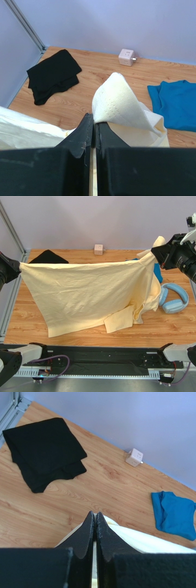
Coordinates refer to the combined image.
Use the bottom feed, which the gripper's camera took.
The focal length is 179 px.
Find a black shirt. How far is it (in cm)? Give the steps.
Position in the image: (44, 449)
Edges: (34, 422), (59, 479)
Apparent size = √((59 - 34)² + (479 - 422)²) = 62 px
Physical size ≈ 24.6 cm
Distance = focal length · physical size / apparent size = 179 · 24.6 / 62 = 71.0 cm
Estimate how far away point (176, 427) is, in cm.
69.3
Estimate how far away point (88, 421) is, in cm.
77.7
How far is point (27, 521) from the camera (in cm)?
58.3
